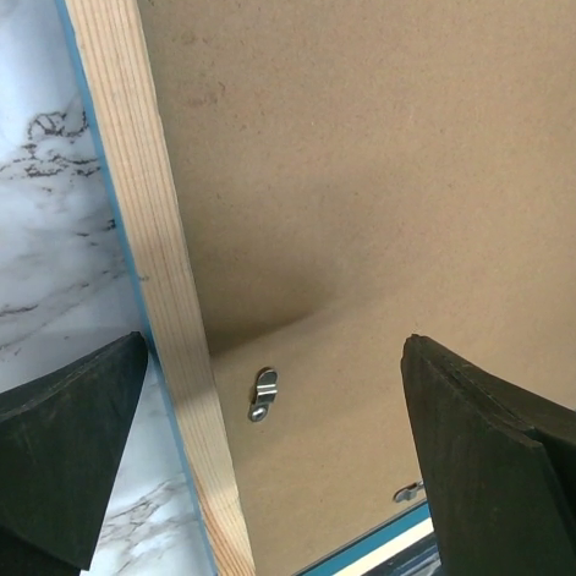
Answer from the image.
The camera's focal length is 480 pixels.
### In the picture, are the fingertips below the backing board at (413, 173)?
Yes.

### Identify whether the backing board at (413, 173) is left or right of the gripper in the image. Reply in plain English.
The lateral correction needed for the backing board at (413, 173) is to the right.

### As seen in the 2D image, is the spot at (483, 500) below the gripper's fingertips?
Yes.

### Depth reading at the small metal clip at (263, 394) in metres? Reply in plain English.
Measured from the camera, the small metal clip at (263, 394) is 0.177 meters away.

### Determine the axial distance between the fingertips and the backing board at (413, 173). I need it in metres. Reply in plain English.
The backing board at (413, 173) lies ahead of the gripper tips, along the gripper axis, by 0.058 meters.

